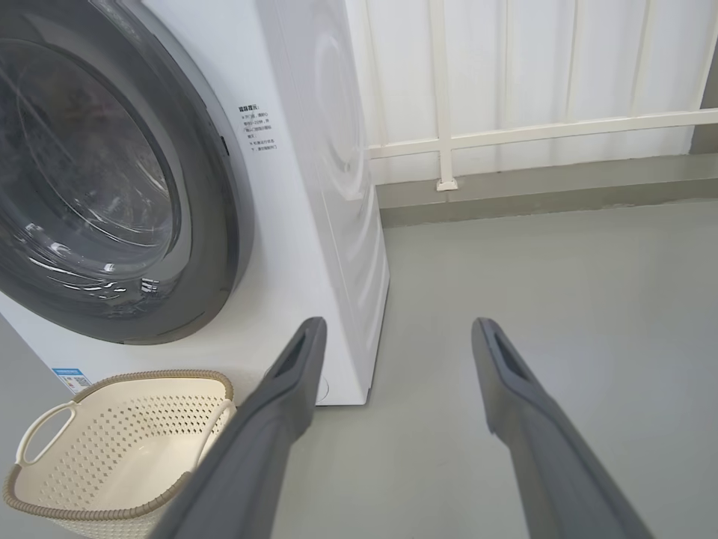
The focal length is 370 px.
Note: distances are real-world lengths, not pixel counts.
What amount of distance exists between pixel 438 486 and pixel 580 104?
117.2 cm

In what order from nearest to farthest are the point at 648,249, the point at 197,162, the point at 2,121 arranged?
the point at 197,162
the point at 2,121
the point at 648,249

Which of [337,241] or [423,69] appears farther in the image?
[423,69]

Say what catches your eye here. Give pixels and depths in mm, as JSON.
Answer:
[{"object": "washing machine", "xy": [327, 225], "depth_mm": 497}, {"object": "low kerb", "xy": [619, 183], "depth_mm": 1081}, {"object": "basket", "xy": [119, 449], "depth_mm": 649}]

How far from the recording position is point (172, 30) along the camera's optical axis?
0.367 meters

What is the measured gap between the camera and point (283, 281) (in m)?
0.503

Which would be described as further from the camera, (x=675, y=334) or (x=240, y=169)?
(x=675, y=334)

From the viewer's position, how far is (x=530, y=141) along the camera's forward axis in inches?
48.15

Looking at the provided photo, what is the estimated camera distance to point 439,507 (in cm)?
47.0

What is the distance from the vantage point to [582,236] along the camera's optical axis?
100.7cm

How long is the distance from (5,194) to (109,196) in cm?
12.9

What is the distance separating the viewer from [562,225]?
1.080m

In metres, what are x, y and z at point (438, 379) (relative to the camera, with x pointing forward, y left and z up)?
(0.662, -0.147, -0.202)

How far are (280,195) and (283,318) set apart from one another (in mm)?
188

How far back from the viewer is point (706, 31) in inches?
36.23

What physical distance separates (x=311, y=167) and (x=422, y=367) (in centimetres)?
43.4

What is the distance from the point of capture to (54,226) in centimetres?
55.7

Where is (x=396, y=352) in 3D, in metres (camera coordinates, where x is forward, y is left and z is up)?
(0.746, -0.079, -0.169)
